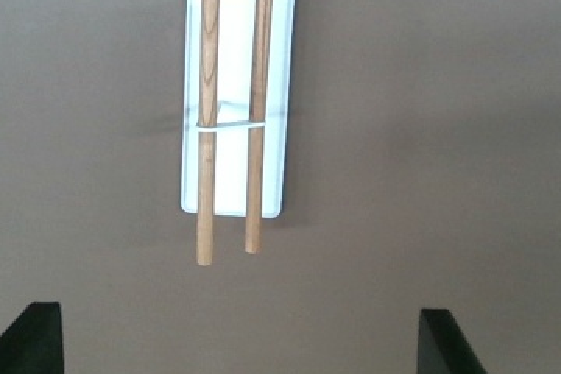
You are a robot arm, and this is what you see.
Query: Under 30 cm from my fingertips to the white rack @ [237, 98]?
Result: No.
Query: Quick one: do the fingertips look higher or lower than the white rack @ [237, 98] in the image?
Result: Lower.
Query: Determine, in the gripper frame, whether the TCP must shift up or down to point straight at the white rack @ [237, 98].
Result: Up.
